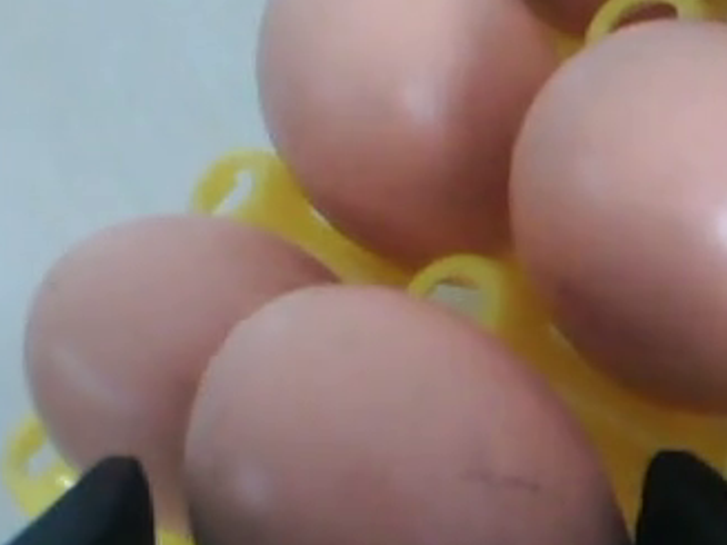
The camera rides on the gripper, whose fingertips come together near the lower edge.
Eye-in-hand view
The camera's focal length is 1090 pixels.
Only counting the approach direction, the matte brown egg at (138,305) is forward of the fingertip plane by 2.5 cm.
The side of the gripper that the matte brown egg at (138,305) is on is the left.
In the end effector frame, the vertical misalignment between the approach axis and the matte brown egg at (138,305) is 1.6 cm up.
